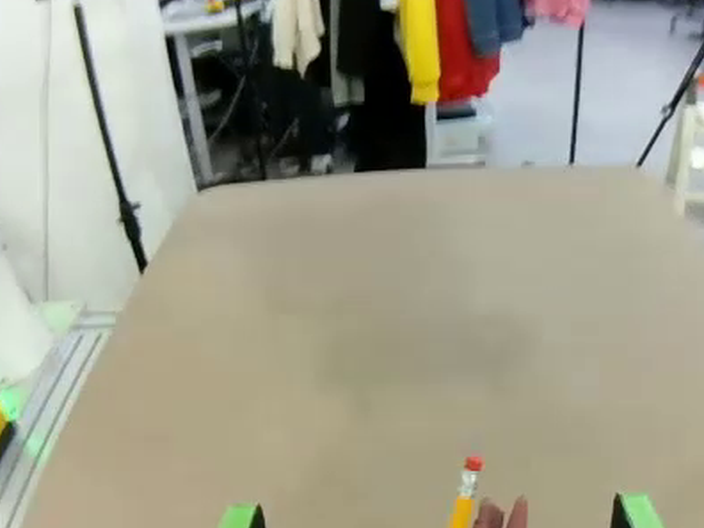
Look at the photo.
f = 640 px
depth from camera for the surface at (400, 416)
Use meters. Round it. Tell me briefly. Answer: The camera sees the surface at (400, 416) at a depth of 0.47 m.
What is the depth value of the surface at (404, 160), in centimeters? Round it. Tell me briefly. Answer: The range from the camera to the surface at (404, 160) is 194 cm.
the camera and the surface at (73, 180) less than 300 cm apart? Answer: yes
